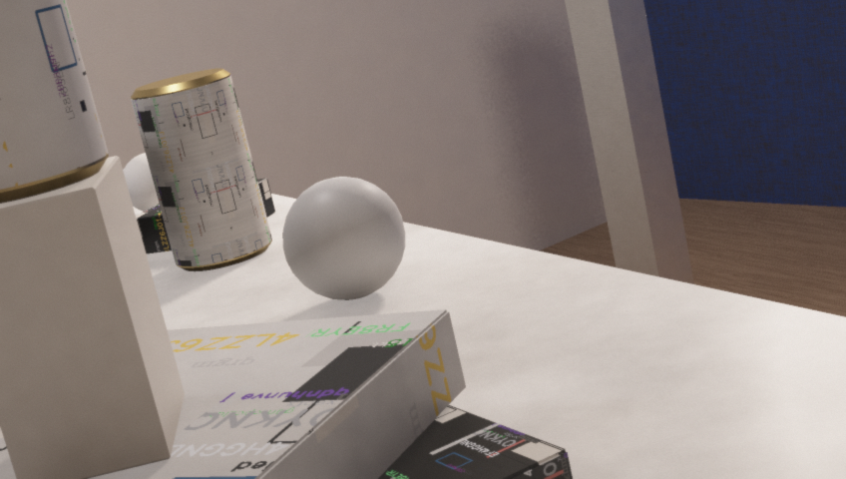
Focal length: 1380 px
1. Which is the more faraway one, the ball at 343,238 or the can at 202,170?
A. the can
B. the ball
A
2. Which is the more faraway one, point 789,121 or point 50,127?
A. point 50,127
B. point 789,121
B
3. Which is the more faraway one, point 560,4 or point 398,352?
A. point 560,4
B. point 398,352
A
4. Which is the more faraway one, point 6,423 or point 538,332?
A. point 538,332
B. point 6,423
A
